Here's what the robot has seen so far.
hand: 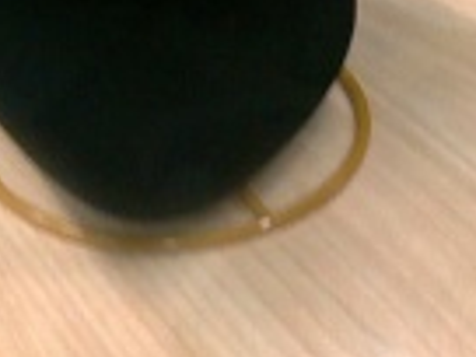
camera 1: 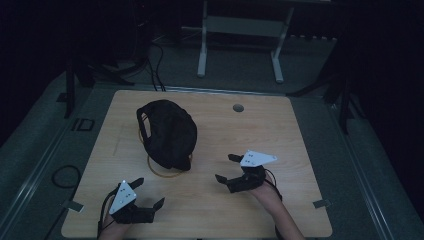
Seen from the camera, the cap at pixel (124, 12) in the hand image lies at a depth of 22.0cm.
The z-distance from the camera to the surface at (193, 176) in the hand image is 23.7cm.
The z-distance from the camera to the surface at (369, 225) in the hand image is 26.8cm.
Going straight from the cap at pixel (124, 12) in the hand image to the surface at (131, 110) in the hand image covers 2.8cm.
